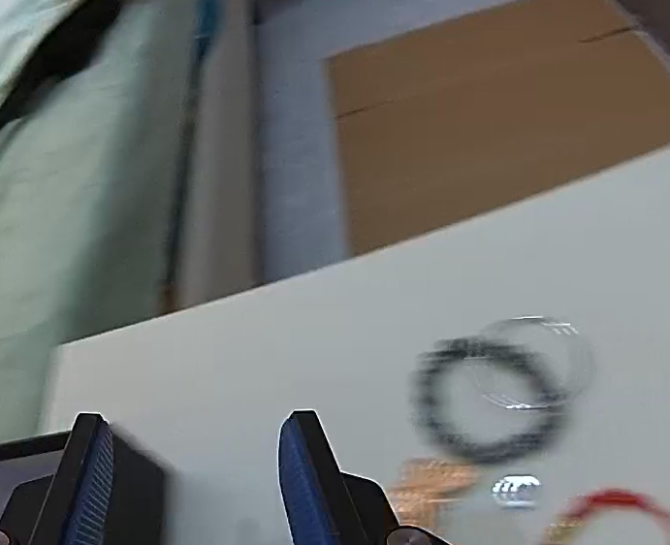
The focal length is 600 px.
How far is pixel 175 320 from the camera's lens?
35.0cm

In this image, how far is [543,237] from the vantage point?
0.297 metres

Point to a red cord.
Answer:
(639, 525)

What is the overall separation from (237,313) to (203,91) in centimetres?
63.9

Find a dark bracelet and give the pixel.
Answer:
[484,399]

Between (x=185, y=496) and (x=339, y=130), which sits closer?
(x=185, y=496)

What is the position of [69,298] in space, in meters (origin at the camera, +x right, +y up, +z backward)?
(-0.198, -0.019, -0.417)

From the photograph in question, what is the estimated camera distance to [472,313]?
28.6 centimetres

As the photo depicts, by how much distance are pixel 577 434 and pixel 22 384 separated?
1.125ft

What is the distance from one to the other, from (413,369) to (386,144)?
0.840 metres

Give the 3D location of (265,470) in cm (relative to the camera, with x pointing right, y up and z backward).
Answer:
(-3.0, -9.3, -27.0)

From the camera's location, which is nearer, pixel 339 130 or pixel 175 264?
pixel 175 264

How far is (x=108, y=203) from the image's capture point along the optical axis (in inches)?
19.73

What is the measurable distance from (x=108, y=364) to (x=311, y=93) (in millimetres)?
1017

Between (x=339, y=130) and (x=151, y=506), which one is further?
(x=339, y=130)

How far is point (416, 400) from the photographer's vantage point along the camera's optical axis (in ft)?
0.881

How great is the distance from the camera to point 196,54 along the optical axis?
895 millimetres

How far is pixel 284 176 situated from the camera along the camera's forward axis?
1115mm

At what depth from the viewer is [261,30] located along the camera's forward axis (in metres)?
1.533
